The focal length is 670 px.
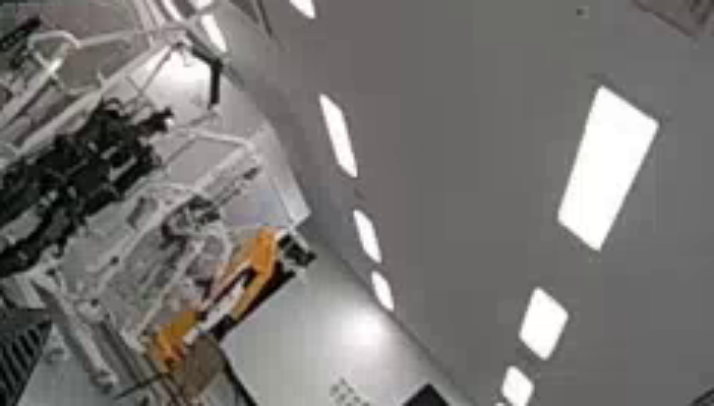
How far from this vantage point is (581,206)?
3.470 m

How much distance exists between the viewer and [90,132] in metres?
3.050

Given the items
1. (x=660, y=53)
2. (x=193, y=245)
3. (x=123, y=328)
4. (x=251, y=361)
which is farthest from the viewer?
(x=251, y=361)

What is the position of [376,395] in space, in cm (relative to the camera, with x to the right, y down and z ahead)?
(21.0, 240.1, 861.7)

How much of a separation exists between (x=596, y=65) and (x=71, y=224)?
100.31 inches

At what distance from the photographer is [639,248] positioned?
3492mm

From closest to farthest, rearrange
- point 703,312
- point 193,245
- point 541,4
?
1. point 541,4
2. point 703,312
3. point 193,245

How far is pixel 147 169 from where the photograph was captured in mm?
3349

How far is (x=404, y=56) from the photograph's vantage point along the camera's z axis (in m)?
4.090

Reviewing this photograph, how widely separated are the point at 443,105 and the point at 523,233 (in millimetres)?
1021

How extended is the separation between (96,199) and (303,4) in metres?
2.201

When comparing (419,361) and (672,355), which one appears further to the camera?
(419,361)

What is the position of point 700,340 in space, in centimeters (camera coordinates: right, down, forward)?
(171.2, 68.3, 361.1)

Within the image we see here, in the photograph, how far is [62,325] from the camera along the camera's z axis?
4.180 meters

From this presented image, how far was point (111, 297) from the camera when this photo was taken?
538.9cm

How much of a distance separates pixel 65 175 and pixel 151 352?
3.661m

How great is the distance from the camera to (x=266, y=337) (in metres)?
8.550

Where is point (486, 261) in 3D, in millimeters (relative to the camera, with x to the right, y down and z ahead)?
(986, 441, 5367)

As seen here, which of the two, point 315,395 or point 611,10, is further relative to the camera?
point 315,395

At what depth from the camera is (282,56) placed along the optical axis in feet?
19.431

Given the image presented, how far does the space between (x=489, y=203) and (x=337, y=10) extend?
1.644 metres

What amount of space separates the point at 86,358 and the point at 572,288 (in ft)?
10.293

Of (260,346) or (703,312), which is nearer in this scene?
(703,312)
